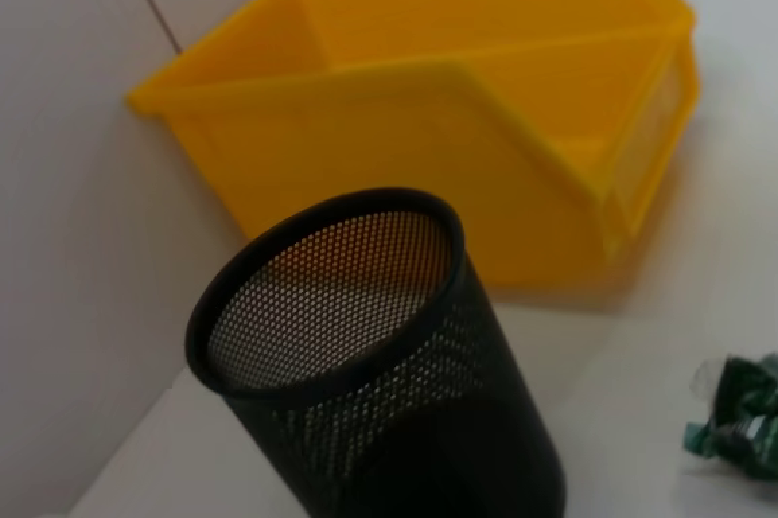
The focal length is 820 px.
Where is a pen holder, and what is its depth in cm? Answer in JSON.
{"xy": [378, 384], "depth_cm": 19.4}
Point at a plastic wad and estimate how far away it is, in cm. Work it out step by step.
Location: (770, 417)
Opposite edges: (762, 479), (776, 352)
Apparent span = sqrt((776 - 762)**2 + (479 - 352)**2) = 128 px
Physical span ~ 3.7 cm
Depth = focal length * physical span / apparent span = 820 * 3.7 / 128 = 23.7 cm
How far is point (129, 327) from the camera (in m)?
0.370
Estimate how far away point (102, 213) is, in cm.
36.3
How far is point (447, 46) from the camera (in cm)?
42.5
